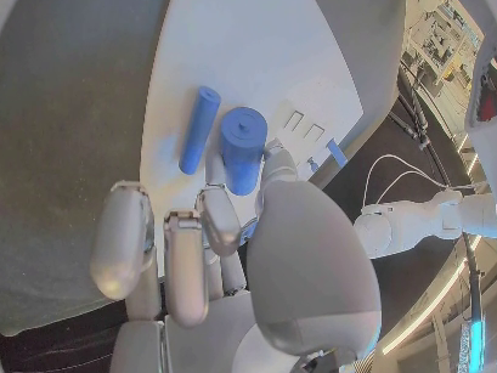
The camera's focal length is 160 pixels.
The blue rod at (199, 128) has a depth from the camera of 9.0 centimeters.
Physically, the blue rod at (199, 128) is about 5.0 centimeters in length.
